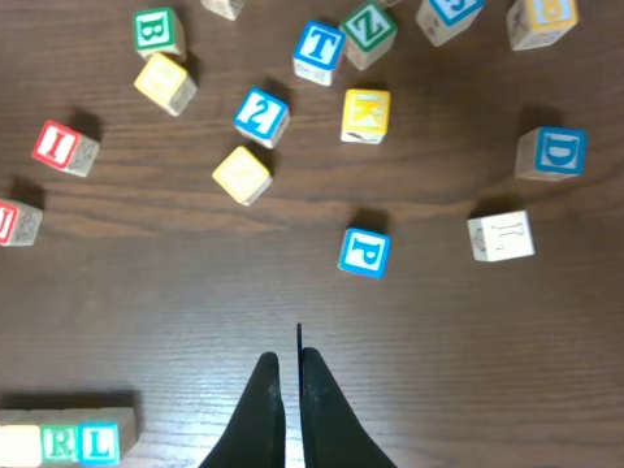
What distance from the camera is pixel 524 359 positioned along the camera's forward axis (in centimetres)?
32.4

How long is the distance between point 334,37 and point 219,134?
0.11 metres

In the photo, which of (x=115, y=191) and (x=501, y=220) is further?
(x=115, y=191)

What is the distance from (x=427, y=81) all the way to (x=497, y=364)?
0.723 ft

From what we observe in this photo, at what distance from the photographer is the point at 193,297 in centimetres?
32.7

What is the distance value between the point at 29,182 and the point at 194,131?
146 millimetres

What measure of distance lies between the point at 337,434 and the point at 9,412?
1.234 feet

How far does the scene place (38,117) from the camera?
0.33 meters

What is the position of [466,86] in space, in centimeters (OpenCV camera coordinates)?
(11.7, -11.3, 33.1)

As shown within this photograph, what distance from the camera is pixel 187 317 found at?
326 mm

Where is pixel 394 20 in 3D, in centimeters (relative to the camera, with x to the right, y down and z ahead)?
(6.4, -16.7, 33.3)

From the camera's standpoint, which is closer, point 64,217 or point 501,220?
point 501,220

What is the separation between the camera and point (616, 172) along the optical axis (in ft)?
1.07

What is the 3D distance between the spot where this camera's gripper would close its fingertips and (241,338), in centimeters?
24.1

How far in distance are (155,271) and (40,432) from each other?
0.14 metres

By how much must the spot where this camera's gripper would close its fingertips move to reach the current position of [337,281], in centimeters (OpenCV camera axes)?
(2.6, 0.2, 23.2)

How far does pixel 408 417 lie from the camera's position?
0.32m

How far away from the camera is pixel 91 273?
328mm

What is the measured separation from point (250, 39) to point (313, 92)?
6.8 cm

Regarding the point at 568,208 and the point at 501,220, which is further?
the point at 568,208

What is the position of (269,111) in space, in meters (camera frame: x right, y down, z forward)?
(-0.031, -0.088, 0.300)

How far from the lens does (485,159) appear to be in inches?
12.94

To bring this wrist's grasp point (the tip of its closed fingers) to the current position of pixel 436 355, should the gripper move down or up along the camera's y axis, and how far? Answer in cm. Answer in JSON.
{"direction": "down", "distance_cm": 5.7}

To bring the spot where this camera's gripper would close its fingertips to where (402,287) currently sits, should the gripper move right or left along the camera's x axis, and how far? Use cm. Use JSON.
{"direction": "right", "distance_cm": 7.5}

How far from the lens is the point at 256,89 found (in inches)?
11.85
